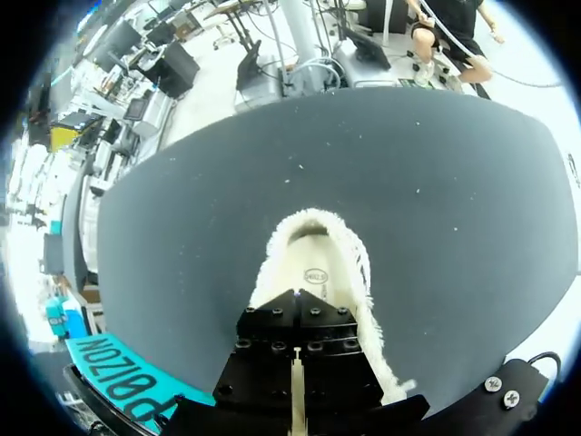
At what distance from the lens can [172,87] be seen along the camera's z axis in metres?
1.238

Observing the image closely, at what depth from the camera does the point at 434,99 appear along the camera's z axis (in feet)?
0.484

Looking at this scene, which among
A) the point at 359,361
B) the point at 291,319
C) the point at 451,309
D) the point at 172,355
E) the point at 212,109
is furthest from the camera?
the point at 212,109

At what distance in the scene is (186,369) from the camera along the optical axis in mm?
176

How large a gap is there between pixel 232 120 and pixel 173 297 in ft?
0.758

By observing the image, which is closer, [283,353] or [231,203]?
[283,353]

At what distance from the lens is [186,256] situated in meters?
0.190

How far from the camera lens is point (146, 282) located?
20.6cm

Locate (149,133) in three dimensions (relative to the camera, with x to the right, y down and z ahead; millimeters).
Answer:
(-1376, -840, 1208)

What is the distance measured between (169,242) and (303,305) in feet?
0.642

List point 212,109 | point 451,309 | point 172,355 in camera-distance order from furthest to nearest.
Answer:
1. point 212,109
2. point 172,355
3. point 451,309

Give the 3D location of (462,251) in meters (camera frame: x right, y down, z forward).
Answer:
(0.151, 0.024, 0.128)

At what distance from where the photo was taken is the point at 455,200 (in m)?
0.135

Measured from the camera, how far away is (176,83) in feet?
3.982

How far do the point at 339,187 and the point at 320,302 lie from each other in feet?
0.331

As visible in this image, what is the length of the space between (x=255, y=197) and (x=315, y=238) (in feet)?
0.258

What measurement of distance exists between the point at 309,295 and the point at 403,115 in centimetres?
19.2

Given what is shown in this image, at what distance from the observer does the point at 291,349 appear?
6.9cm

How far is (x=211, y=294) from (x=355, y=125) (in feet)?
0.739

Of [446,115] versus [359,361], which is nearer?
[359,361]

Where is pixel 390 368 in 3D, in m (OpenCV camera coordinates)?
(0.087, 0.136, 0.129)

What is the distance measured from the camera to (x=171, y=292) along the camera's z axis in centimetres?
19.2

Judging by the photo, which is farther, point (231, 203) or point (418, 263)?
point (231, 203)
